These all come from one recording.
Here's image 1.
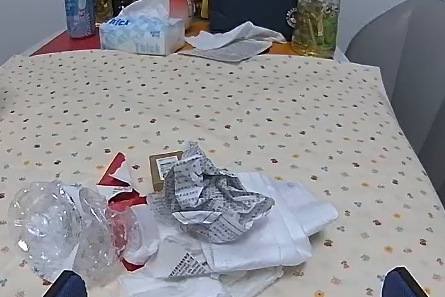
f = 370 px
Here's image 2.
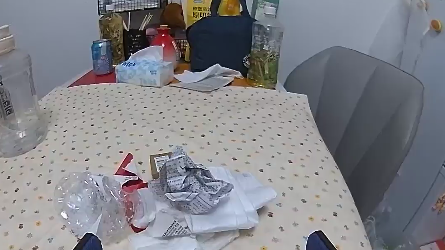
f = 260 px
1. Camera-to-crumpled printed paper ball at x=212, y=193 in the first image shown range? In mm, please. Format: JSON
{"answer_mm": 238}
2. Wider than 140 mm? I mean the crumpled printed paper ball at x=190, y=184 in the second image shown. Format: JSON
{"answer": false}
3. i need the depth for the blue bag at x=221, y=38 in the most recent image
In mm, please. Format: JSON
{"answer_mm": 689}
